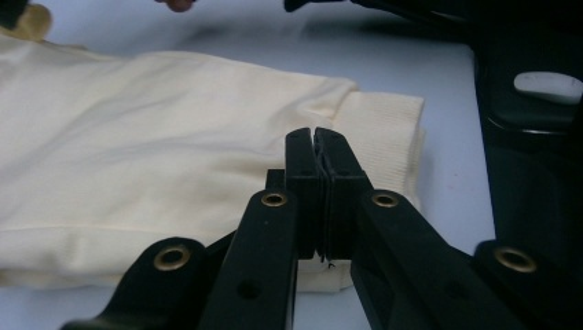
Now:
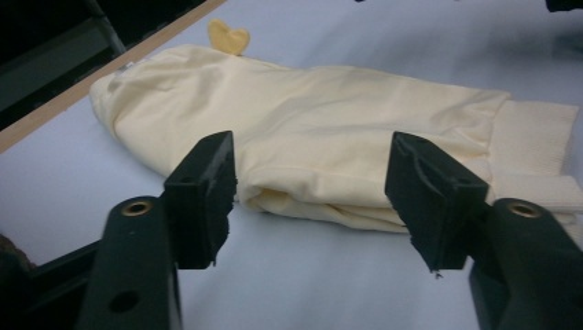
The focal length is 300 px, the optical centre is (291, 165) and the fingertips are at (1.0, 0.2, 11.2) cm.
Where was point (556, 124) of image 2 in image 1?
[399, 123]
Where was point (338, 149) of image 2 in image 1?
[115, 187]
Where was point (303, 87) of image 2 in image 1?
[119, 84]
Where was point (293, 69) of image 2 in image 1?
[113, 59]
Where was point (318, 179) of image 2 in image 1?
[77, 241]
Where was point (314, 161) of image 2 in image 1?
[74, 211]
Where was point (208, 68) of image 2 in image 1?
out of view
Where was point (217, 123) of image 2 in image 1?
out of view
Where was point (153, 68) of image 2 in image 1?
out of view
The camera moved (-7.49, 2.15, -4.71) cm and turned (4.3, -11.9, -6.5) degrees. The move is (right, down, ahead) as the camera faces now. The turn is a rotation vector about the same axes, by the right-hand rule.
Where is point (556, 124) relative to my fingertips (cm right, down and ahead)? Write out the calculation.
Match in image 1: (399, 123)
Lens distortion: small
Corrected for the turn = (399, 123) rotated by (-4.3, 11.9, 6.5) degrees = (479, 160)
Shift in x = 479 - 556 = -77 px
Pixels from centre = 479 - 291 = 188 px
Depth = (focal length * move right - pixels from centre * move ahead) / shift = (300 * (-7.49) - 188 * (-4.71)) / (-77) = (-2247 - (-885.48)) / (-77) = -1361.52 / (-77) = 17.7 cm
Right of the camera ≈ 15.8 cm
Down from the camera ≈ -2.4 cm
From the fingertips = (right, down, depth) - fingertips = (15.8, -2.4, 17.7) - (1.0, 0.2, 11.2) = (14.8, -2.6, 6.5) cm
If I closed now, would that point be between the fingertips? no
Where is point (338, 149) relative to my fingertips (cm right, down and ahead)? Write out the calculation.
Match in image 1: (115, 187)
Lens distortion: small
Corrected for the turn = (115, 187) rotated by (-4.3, 11.9, 6.5) degrees = (187, 192)
Shift in x = 187 - 338 = -151 px
Pixels from centre = 187 - 291 = -104 px
Depth = (focal length * move right - pixels from centre * move ahead) / shift = (300 * (-7.49) - (-104) * (-4.71)) / (-151) = (-2247 - 489.84) / (-151) = -2736.84 / (-151) = 18.1 cm
Right of the camera = (x - centre x) * depth / focal length = (338 - 291) * 18.1 / 300 = 2.8 cm
Down from the camera = (y - centre y) * depth / focal length = (149 - 165) * 18.1 / 300 = -1.0 cm
From the fingertips = (right, down, depth) - fingertips = (2.8, -1.0, 18.1) - (1.0, 0.2, 11.2) = (1.8, -1.2, 6.9) cm
If I closed now, would that point be between the fingertips? no
